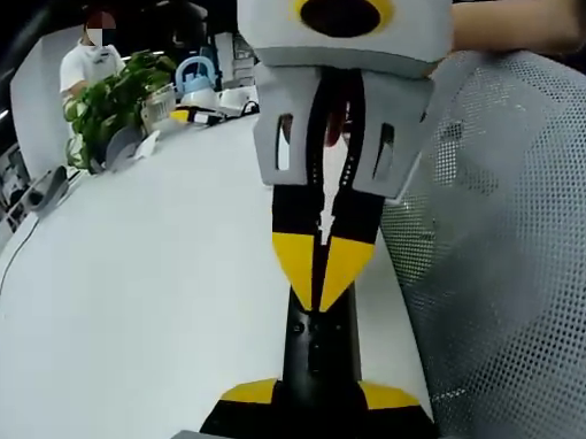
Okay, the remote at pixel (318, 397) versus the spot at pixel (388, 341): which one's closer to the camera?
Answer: remote at pixel (318, 397)
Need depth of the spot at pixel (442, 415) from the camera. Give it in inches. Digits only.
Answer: 3.3
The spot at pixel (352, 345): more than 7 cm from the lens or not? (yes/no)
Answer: yes
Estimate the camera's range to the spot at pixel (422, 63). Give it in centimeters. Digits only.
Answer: 6.8
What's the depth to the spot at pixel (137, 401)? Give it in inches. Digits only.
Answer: 3.9
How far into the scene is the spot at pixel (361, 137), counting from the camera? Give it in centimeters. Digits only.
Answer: 9.6
